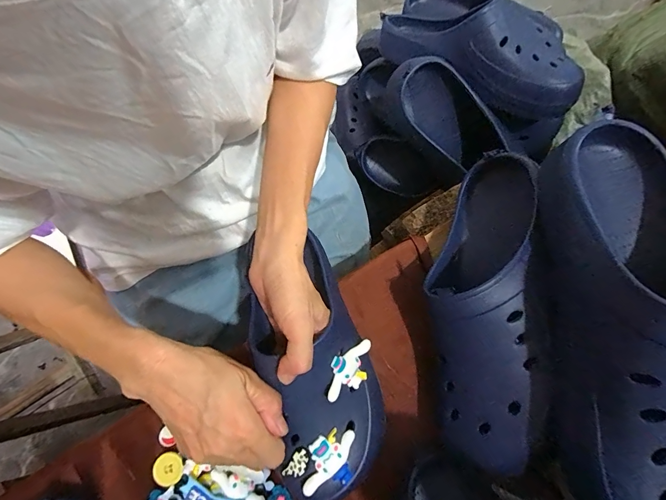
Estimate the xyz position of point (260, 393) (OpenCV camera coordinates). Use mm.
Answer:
(-59, 116, 282)

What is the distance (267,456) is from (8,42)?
0.304 m

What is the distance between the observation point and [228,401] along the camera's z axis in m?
0.265

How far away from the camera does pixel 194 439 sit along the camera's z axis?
262mm

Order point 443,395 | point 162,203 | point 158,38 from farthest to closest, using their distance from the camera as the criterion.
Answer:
point 162,203 > point 443,395 > point 158,38

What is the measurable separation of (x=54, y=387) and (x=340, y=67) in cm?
118.5

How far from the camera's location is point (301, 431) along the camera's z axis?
0.980 ft

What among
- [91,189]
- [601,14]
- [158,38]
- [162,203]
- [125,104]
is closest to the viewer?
[158,38]

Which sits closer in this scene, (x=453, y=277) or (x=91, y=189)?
(x=91, y=189)

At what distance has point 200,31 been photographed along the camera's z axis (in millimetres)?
212

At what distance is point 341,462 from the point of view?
296 millimetres

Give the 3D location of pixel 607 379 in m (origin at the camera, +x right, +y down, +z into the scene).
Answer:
(0.170, 0.080, 0.217)

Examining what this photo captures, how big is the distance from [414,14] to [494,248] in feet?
1.452

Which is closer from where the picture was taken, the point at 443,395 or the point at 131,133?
the point at 131,133

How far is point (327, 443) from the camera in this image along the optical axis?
29.7 cm

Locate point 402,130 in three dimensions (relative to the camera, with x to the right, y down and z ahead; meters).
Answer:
(0.113, -0.195, 0.572)

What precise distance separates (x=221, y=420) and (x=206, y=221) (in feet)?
0.748

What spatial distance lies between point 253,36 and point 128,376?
0.268 m

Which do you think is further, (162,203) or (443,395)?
(162,203)

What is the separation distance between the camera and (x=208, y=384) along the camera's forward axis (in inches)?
10.51

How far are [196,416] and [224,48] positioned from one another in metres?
0.261

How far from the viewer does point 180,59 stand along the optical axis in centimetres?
21.9

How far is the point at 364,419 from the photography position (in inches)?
12.32
